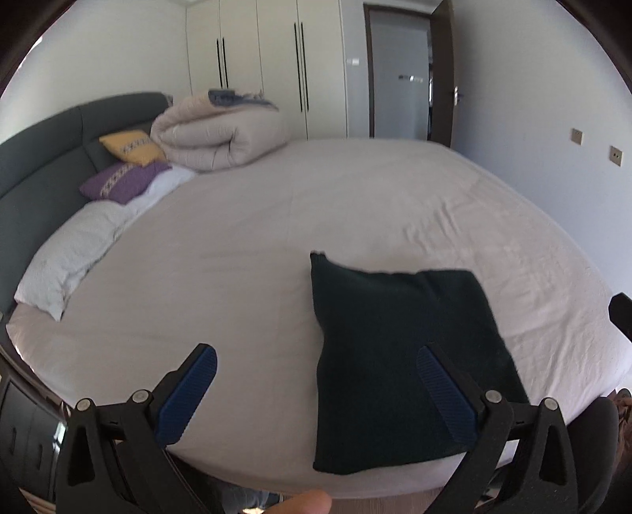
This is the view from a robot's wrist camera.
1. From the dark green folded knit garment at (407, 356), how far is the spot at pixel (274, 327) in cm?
16.8 centimeters
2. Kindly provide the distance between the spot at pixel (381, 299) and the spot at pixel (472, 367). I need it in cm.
13.6 centimeters
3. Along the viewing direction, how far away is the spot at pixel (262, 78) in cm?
163.6 centimeters
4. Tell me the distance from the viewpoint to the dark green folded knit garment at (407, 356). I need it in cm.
22.5 centimeters
